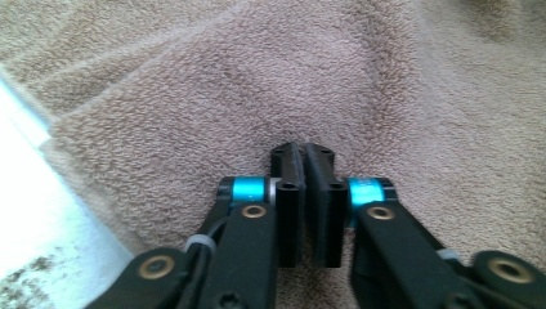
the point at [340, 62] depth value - 146 millimeters
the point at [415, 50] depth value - 154 millimeters
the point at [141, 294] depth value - 51 millimeters
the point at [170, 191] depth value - 93 millimeters
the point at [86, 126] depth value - 96 millimeters
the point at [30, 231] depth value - 103 millimeters
